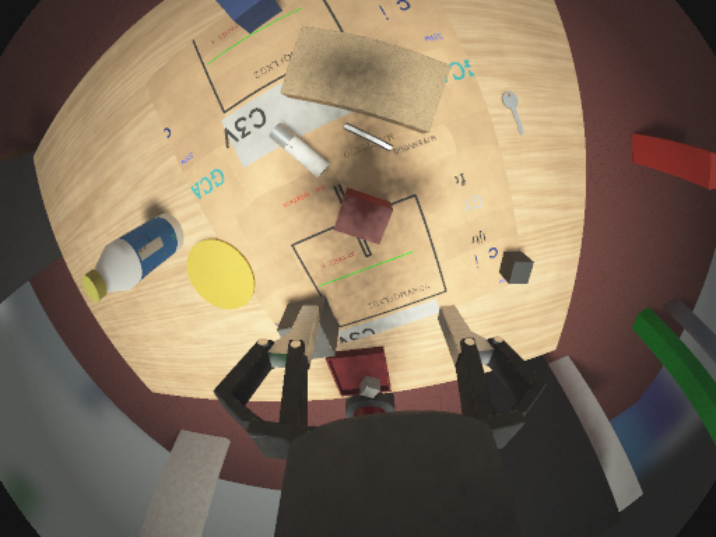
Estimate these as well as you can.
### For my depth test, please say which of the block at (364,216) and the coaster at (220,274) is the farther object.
The coaster.

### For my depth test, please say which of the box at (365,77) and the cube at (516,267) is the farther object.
The cube.

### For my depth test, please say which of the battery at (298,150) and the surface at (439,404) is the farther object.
The surface at (439,404).

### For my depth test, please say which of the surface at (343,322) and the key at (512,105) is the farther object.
The surface at (343,322).

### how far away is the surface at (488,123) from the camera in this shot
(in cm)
Roughly 21 cm.

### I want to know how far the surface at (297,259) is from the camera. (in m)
Roughly 0.29 m.

